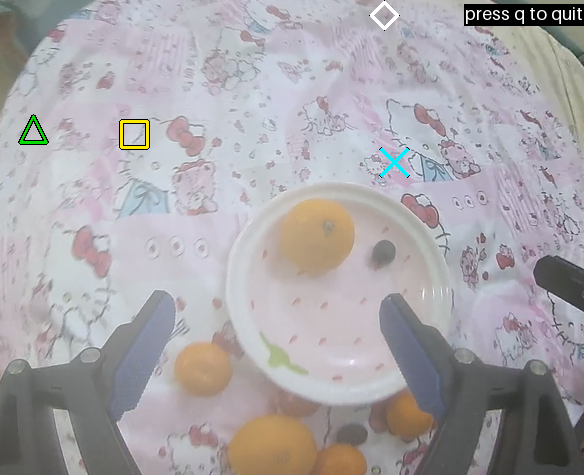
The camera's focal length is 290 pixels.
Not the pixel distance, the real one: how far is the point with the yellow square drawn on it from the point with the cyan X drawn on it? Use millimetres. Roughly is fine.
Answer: That's roughly 301 millimetres.
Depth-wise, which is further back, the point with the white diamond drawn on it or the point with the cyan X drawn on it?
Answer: Probably the point with the white diamond drawn on it.
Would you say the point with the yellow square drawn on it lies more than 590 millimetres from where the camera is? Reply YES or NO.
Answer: NO
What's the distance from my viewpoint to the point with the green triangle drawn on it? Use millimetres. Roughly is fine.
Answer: The depth is 238 millimetres.
